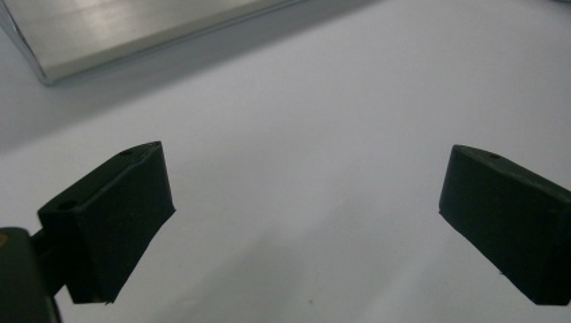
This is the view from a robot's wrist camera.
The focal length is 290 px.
The distance from the camera to the spot at 447,279 comes out to 14 centimetres.
The direct distance between the spot at 447,279 and the spot at 136,172 works out to 14 centimetres.
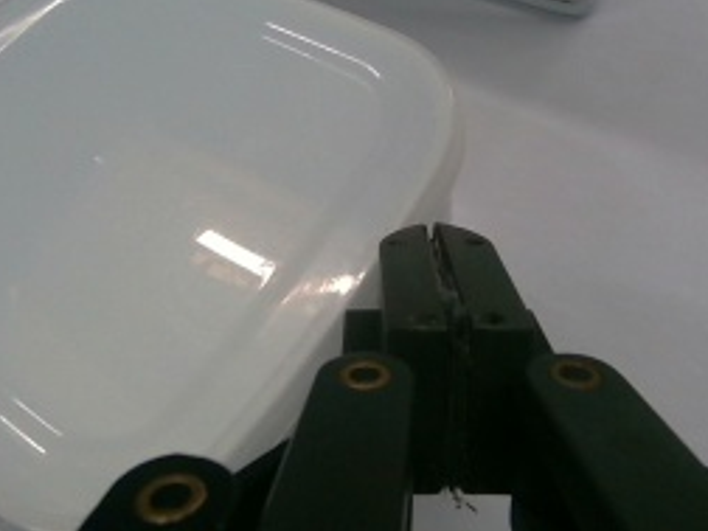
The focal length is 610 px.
The distance from the camera to the spot at 689,164 comes out to 17 centimetres.
The direct distance between the spot at 498,141 and the spot at 490,332 works out to 12 centimetres.
